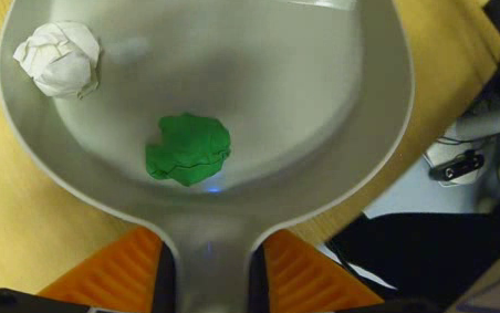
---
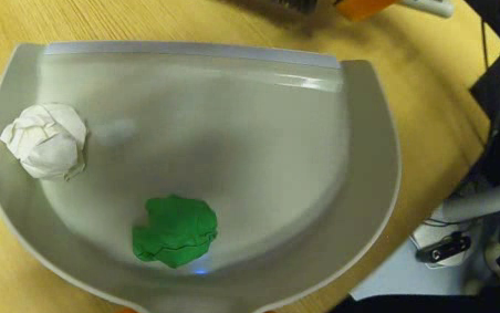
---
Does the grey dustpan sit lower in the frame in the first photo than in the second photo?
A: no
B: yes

A

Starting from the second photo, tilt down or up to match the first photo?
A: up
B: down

B

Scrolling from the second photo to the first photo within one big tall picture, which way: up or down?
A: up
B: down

B

